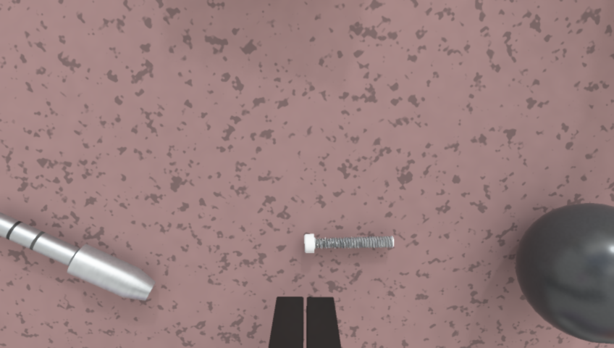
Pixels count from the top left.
The horizontal and vertical correction to target the plug is 7.1 centimetres to the left and 1.7 centimetres up.
To face the ball head-on, the hand should translate 7.0 centimetres to the right and 2.7 centimetres up.
I need to move sideways to line up with the bolt, and the move is 1.4 centimetres to the right.
